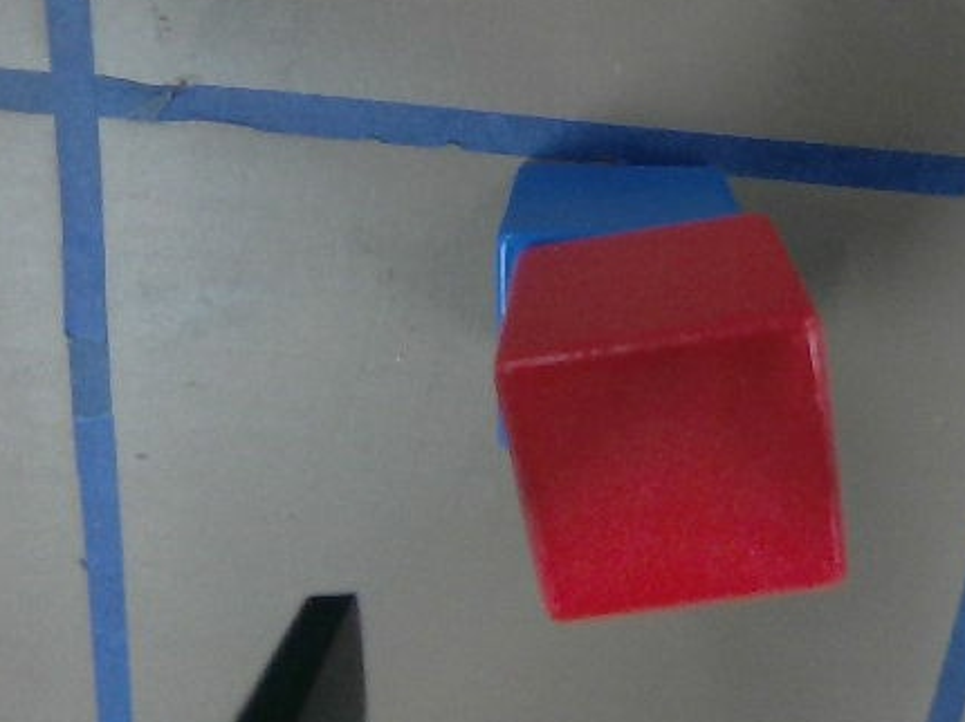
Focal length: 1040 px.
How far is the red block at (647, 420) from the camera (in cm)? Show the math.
Real span ≈ 4.7 cm
Endpoints: (513, 441), (826, 394)
Span in the image = sqrt((826 - 513)^2 + (441 - 394)^2) = 317 px
Depth = focal length * real span / span in the image = 1040 * 4.7 / 317 = 15.4 cm
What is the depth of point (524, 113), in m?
0.24
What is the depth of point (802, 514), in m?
0.16
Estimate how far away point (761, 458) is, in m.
0.16
